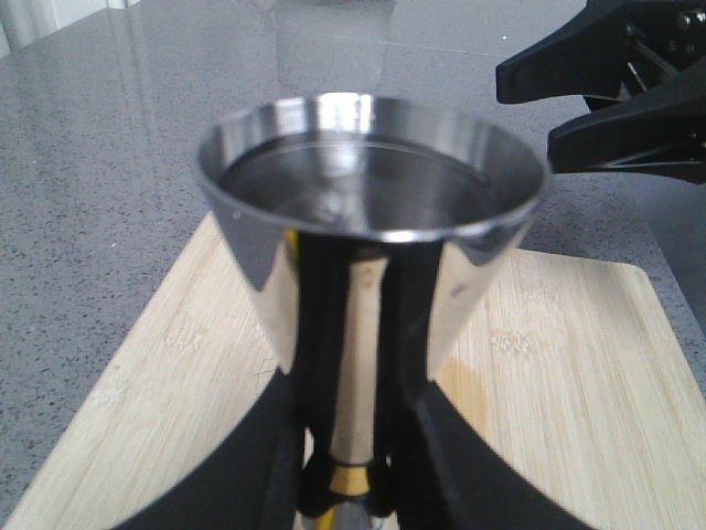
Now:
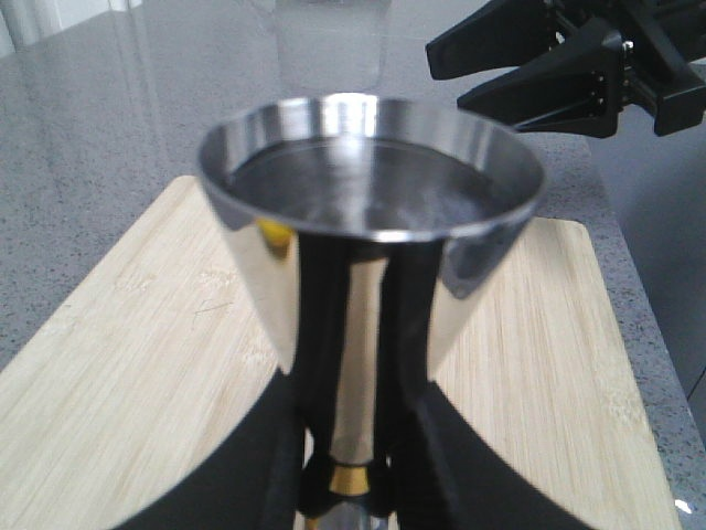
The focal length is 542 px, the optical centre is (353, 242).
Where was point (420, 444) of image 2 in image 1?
on the gripper
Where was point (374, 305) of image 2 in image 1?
moved
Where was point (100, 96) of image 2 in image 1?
[110, 107]
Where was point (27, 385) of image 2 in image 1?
[84, 469]
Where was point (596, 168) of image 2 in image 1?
[633, 200]
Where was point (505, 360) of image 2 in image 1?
[595, 432]
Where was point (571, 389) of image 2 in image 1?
[668, 465]
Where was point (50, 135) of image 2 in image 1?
[61, 152]
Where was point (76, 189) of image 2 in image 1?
[98, 217]
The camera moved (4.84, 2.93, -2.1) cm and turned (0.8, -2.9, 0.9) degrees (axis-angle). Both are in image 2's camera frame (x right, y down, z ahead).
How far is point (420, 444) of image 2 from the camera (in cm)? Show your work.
Match in image 1: it moves with the camera, so can't triangulate
Depth ≈ 8.1 cm
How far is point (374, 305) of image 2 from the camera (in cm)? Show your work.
Match in image 1: it moved, so can't triangulate
Depth ≈ 6.4 cm
